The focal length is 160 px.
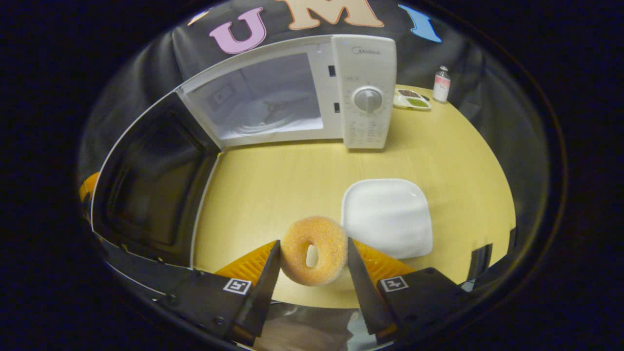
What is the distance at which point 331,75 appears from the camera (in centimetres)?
18.5

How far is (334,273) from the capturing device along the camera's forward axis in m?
0.11

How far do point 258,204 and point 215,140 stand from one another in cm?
23.8

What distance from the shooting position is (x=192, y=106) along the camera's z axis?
0.24 metres

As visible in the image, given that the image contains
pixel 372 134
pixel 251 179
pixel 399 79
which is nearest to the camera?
pixel 372 134

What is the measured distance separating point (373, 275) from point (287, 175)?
9.79 inches

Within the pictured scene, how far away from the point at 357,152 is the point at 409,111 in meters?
0.26

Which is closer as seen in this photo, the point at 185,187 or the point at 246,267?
the point at 246,267

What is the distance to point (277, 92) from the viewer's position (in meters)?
0.40

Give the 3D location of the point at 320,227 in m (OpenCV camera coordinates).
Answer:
(0.008, 0.051, 0.140)

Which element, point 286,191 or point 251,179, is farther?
point 251,179

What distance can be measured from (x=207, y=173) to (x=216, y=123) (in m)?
0.14

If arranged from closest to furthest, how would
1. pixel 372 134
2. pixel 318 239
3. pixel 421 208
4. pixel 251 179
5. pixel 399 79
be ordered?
pixel 318 239
pixel 421 208
pixel 372 134
pixel 251 179
pixel 399 79

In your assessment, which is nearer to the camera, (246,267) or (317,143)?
(246,267)

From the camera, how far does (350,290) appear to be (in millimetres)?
161

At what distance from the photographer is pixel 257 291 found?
0.202 ft

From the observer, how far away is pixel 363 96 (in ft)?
0.59

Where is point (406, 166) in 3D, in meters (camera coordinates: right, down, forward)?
(0.180, -0.029, 0.257)

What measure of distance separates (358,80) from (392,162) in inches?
7.13

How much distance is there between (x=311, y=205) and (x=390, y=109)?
0.711 feet

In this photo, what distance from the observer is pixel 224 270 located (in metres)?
0.08

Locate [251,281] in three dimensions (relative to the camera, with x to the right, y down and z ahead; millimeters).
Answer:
(-37, 71, 71)

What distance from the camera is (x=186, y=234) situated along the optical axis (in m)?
0.24
